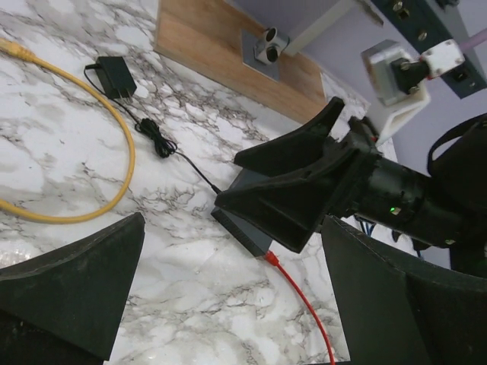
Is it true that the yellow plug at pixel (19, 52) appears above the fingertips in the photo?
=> Yes.
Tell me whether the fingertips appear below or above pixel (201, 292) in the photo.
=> Above.
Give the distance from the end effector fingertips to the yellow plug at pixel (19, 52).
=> About 36.0 cm.
